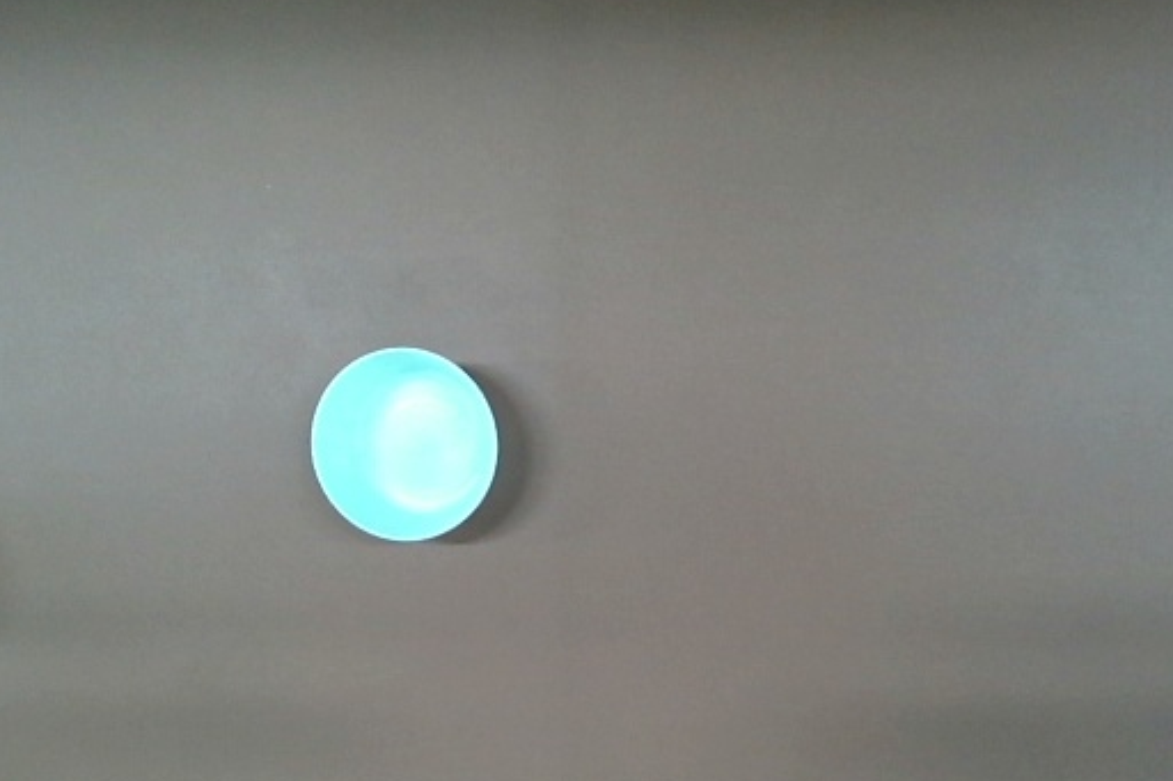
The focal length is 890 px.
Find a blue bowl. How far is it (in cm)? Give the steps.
Pixel: (402, 417)
Edge pixels: (404, 349), (404, 539)
Apparent size = 539 − 349 = 190 px
Actual size ≈ 12.2 cm
Distance = focal length × actual size ÷ apparent size = 890 × 12.2 ÷ 190 = 57.1 cm
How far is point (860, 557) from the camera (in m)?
0.567
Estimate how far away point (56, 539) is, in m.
0.641
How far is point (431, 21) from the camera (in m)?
0.561
